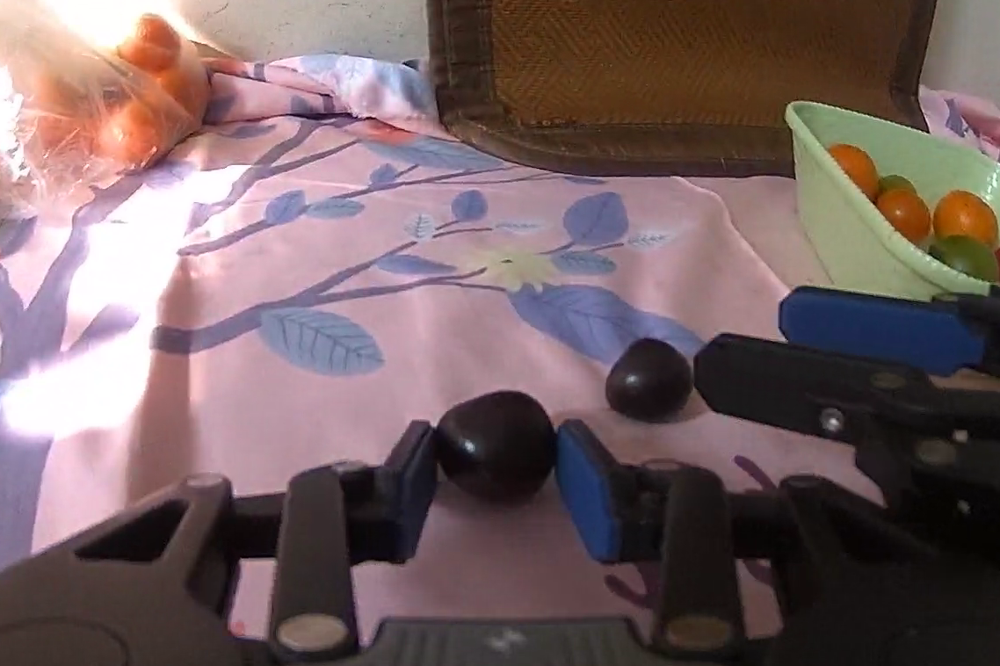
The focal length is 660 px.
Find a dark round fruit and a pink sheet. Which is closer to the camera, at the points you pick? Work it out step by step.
Dark round fruit: at (496, 443), depth ≈ 14.1 cm
Pink sheet: at (252, 308), depth ≈ 20.4 cm
Compare the depths: 14.1 < 20.4
Answer: dark round fruit
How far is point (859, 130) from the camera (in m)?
0.317
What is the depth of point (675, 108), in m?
0.380
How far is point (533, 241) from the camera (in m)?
0.261
